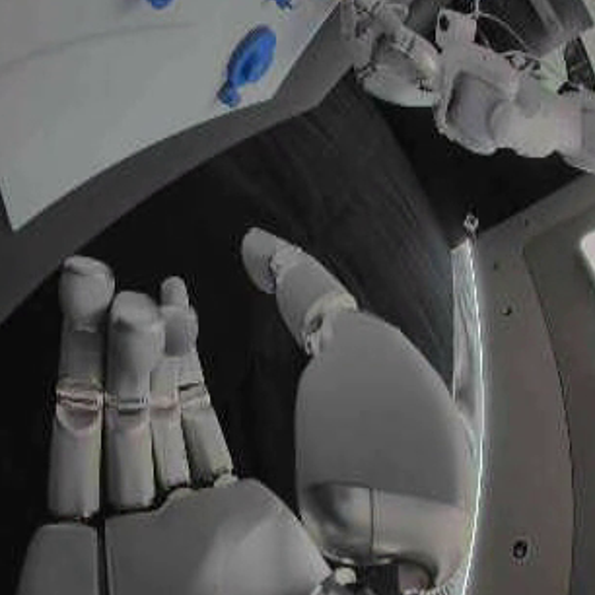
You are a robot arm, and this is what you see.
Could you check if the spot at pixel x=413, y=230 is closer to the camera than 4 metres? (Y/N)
Y
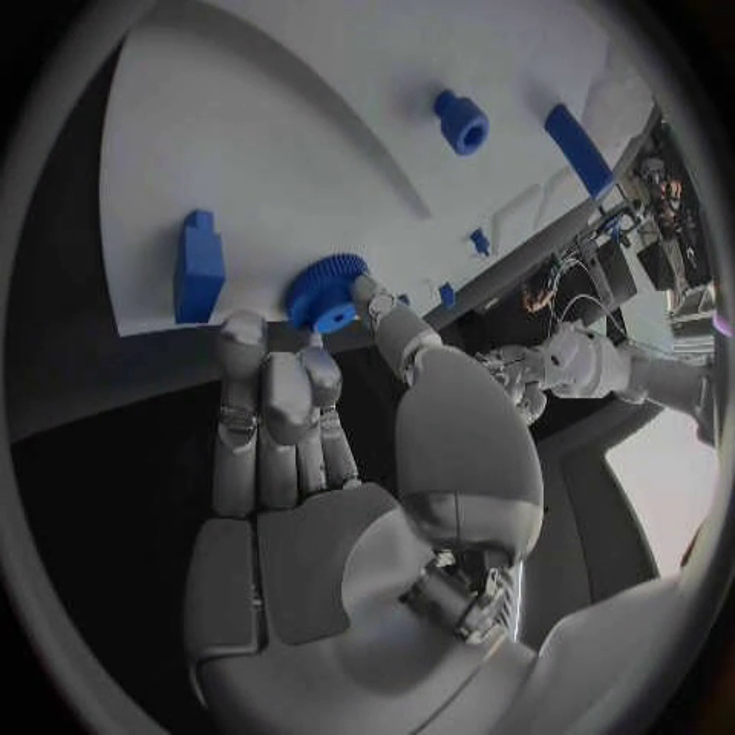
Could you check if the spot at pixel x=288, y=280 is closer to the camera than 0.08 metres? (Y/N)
N
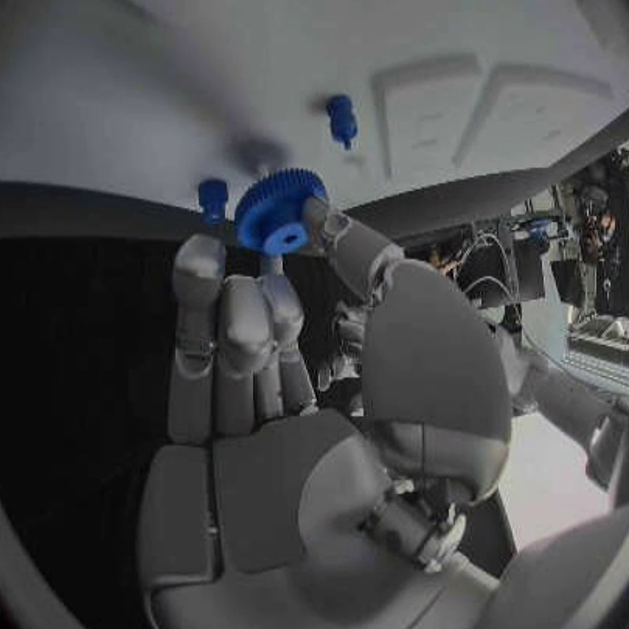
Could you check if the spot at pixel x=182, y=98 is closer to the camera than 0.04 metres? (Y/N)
N
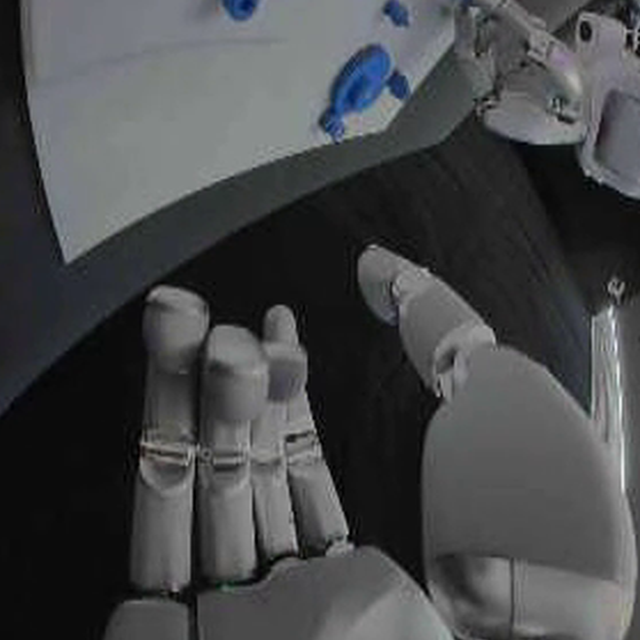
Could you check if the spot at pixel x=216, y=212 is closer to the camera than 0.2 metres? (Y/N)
N
